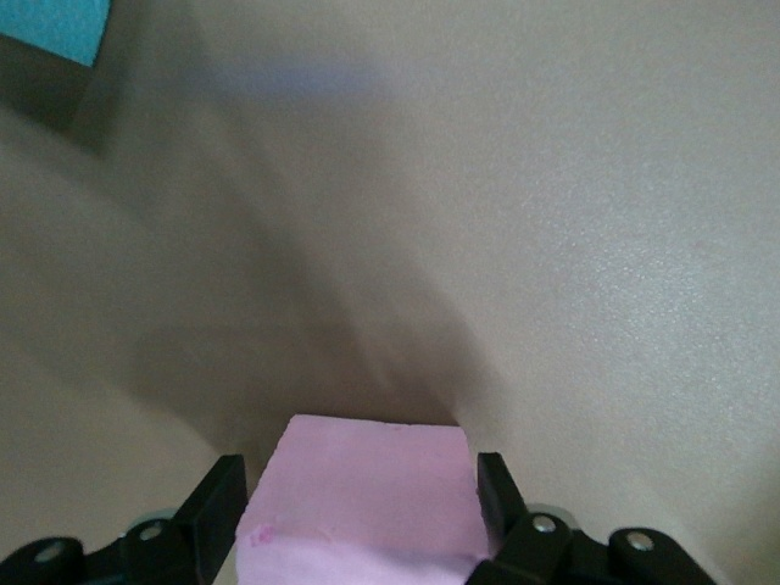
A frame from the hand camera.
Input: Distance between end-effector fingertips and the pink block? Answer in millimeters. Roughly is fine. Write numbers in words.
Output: thirty-four millimetres
